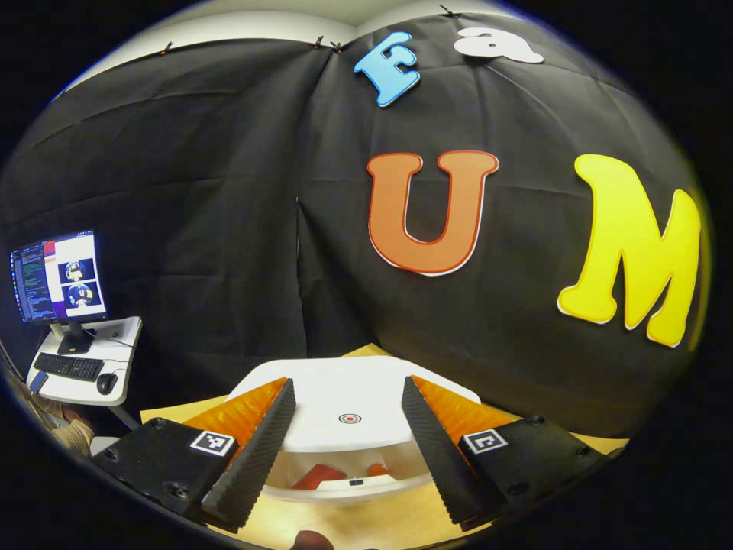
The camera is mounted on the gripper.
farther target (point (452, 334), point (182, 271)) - point (182, 271)
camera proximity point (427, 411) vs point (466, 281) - point (427, 411)
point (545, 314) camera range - 0.311 m
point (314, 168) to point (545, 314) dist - 0.694 m
